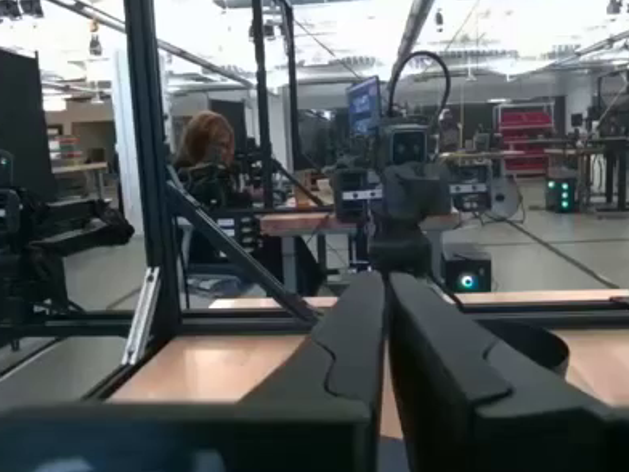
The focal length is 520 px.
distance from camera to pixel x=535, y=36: 478.8 cm
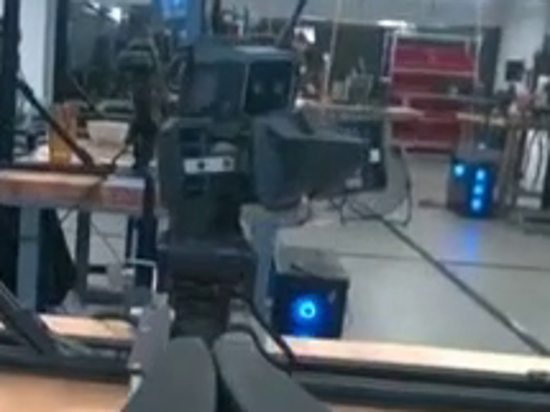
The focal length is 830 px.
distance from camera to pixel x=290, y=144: 57.3 cm
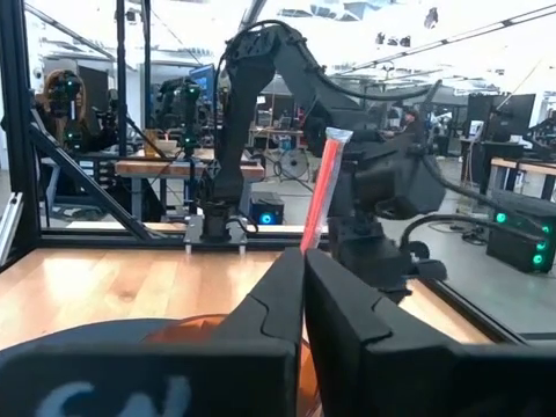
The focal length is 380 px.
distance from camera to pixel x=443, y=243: 373.4 cm
